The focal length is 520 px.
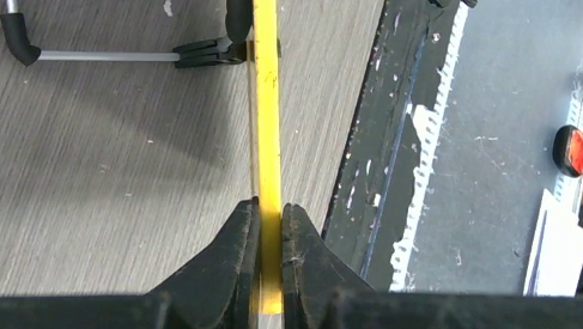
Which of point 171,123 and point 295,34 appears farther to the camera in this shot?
point 295,34

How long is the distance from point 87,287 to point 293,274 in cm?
23.8

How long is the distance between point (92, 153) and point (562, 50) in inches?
28.16

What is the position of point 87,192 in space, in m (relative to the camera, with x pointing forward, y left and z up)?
(0.289, 0.115, -0.015)

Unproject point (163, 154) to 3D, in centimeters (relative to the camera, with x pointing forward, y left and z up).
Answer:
(32.0, 8.0, 0.6)

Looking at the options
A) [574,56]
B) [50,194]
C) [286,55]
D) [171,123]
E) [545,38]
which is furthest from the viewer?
[574,56]

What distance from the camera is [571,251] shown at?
2.684 feet

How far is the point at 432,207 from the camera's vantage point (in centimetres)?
53.9

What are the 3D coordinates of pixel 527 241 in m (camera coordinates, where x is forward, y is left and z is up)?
(0.713, -0.320, -0.104)

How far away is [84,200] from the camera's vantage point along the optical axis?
28.8cm

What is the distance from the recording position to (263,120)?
0.439 feet

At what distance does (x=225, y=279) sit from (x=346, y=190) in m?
0.362

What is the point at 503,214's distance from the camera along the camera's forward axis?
0.657 m

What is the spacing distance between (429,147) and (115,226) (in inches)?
13.19

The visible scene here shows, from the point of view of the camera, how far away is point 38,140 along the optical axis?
26.8 centimetres

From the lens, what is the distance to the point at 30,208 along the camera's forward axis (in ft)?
0.878

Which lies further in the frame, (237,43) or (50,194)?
(237,43)

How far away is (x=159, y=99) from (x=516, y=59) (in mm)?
507

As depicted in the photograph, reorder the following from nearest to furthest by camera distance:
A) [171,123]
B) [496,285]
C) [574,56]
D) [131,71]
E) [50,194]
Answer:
[50,194], [131,71], [171,123], [496,285], [574,56]

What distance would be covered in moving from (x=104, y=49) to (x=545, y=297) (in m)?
0.292

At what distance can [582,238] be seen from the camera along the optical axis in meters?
0.849

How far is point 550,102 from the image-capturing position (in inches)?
29.21

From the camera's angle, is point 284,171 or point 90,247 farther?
point 284,171
